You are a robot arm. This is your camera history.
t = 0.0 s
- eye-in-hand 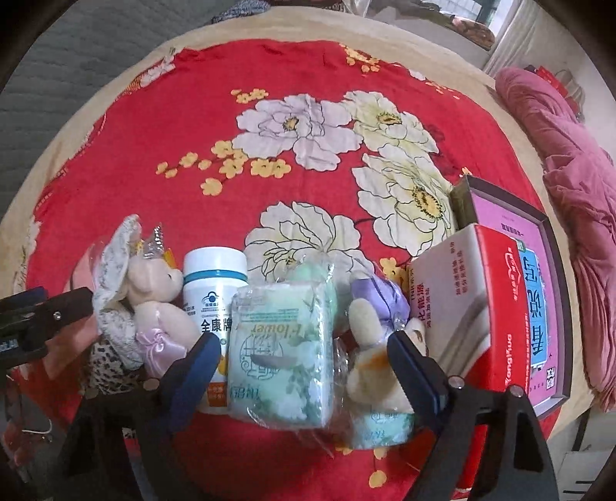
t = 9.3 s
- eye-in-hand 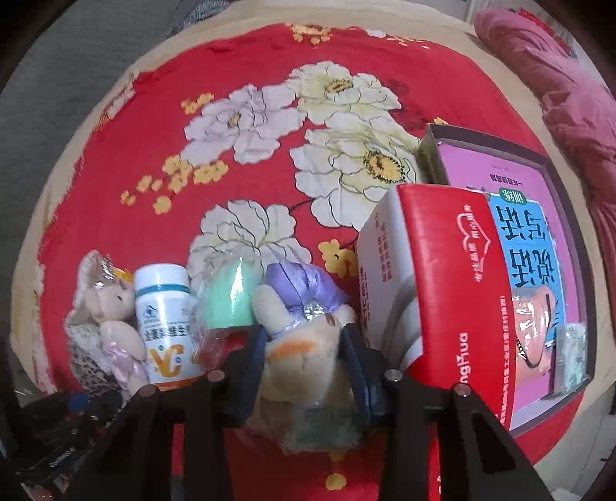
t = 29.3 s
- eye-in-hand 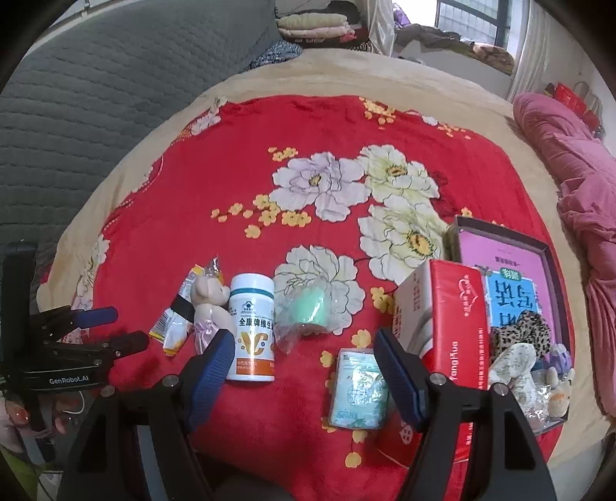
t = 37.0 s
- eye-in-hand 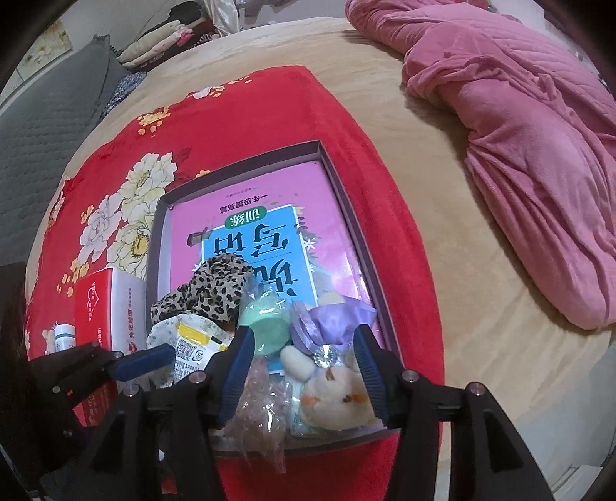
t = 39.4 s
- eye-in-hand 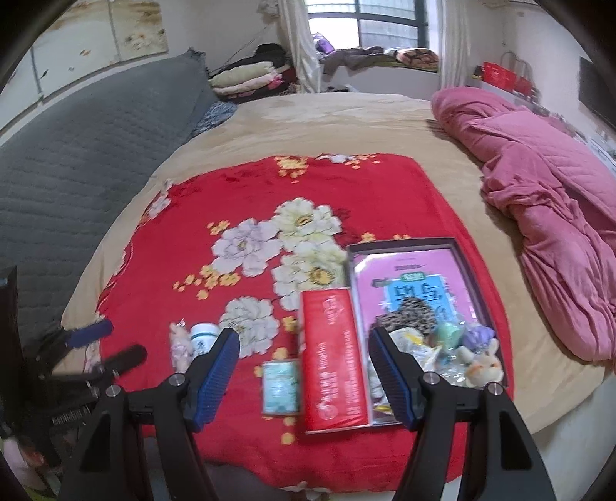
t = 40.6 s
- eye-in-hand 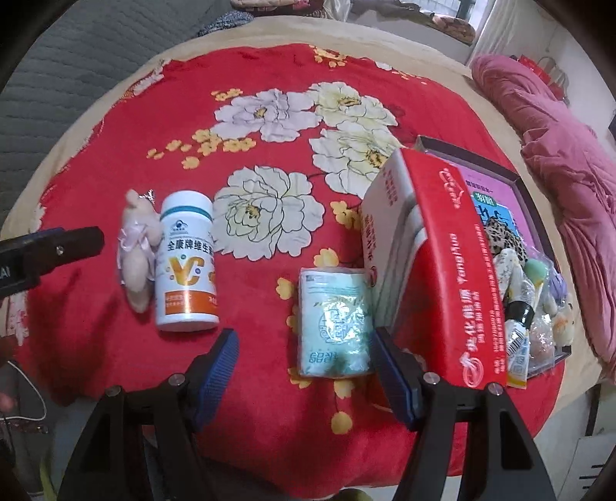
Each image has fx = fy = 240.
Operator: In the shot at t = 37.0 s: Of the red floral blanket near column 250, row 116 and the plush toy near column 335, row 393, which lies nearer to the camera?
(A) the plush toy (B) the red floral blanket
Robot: (A) the plush toy
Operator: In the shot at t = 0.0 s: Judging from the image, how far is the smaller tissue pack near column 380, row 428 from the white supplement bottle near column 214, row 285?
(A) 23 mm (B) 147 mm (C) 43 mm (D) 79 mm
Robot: (B) 147 mm
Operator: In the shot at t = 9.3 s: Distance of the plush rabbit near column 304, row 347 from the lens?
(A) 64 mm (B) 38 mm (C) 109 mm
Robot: (C) 109 mm
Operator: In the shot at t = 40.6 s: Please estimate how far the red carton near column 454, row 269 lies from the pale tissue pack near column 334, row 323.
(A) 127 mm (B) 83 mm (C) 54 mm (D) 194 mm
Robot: (B) 83 mm
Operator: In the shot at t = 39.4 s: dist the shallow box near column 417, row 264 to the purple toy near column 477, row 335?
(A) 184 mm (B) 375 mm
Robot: (A) 184 mm
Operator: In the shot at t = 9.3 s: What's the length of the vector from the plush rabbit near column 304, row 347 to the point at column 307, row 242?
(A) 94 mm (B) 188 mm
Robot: (A) 94 mm
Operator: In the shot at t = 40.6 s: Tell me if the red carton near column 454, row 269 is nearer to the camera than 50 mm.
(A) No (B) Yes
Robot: (A) No
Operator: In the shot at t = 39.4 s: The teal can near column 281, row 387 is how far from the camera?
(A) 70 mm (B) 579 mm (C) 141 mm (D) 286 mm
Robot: (D) 286 mm
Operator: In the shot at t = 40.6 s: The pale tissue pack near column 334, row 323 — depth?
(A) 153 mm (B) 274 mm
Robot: (A) 153 mm
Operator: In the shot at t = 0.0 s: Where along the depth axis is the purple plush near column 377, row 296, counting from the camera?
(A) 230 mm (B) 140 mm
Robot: (B) 140 mm
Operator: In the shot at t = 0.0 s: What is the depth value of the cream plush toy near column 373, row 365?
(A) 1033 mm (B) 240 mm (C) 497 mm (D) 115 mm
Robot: (D) 115 mm
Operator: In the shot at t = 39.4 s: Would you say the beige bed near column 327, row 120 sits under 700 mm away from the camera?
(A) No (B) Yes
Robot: (A) No
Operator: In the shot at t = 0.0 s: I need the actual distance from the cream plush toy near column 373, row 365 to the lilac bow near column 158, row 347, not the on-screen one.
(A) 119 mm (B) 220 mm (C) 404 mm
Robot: (A) 119 mm
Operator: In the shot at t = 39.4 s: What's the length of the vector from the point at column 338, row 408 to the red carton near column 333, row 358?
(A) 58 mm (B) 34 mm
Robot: (A) 58 mm
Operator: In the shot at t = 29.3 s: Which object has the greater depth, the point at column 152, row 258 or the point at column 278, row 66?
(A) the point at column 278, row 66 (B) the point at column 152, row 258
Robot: (A) the point at column 278, row 66
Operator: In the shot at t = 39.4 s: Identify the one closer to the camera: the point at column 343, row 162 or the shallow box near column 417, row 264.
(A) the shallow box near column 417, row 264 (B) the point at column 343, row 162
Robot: (A) the shallow box near column 417, row 264
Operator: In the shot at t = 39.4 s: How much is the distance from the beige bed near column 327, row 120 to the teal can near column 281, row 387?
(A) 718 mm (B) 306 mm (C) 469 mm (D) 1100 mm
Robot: (D) 1100 mm
